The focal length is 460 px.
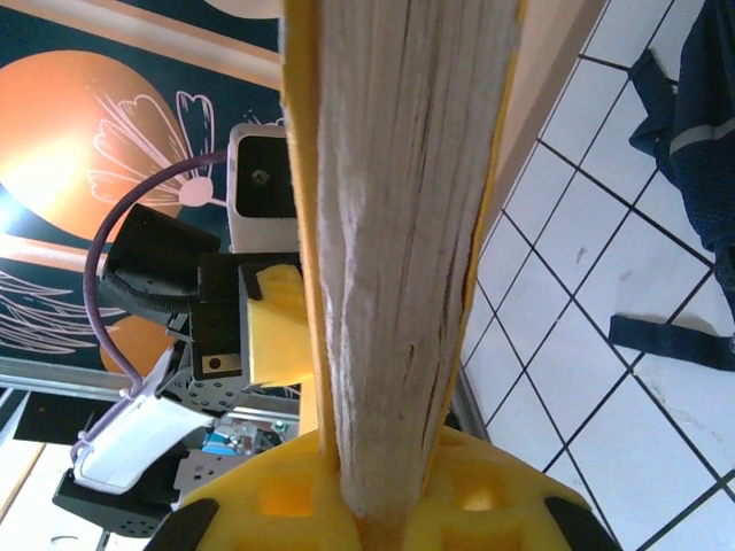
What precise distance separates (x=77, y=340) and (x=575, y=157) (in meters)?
0.823

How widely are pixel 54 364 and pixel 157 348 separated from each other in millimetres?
210

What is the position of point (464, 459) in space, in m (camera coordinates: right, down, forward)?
(0.016, 0.029, 0.073)

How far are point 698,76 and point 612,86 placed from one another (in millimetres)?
172

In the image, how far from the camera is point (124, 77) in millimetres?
552

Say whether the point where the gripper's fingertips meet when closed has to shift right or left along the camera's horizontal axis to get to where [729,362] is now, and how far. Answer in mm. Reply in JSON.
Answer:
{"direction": "right", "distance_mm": 232}

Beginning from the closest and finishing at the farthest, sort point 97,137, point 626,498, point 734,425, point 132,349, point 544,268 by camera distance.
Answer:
point 734,425, point 626,498, point 544,268, point 97,137, point 132,349

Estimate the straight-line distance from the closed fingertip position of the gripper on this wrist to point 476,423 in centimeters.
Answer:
51.6

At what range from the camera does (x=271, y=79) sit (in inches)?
22.49

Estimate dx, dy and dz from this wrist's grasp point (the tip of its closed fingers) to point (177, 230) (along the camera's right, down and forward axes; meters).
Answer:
(-0.123, -0.066, 0.196)

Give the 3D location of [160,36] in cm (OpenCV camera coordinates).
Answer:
(-24.5, -28.9, 53.1)

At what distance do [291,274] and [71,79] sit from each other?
529 mm

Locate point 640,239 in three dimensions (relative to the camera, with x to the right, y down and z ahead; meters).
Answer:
(0.232, -0.035, 0.382)

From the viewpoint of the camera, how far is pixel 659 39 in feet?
1.330

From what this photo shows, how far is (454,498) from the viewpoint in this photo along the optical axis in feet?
0.214

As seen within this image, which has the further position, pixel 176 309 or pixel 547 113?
pixel 547 113

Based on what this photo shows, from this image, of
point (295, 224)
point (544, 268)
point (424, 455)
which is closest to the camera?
point (424, 455)

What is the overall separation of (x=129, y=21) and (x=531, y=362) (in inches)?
23.51

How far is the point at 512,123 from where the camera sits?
616 millimetres

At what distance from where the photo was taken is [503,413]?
1.701 ft

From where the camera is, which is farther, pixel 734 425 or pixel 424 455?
pixel 734 425

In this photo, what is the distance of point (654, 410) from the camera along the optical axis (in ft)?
1.104

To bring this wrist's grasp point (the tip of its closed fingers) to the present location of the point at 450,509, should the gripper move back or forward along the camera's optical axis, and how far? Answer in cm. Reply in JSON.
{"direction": "back", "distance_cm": 3.2}

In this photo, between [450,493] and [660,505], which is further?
[660,505]

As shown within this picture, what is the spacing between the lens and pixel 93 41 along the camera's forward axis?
1.728 feet

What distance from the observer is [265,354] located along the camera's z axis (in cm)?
17.5

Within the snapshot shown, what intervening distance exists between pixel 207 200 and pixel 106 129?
0.152m
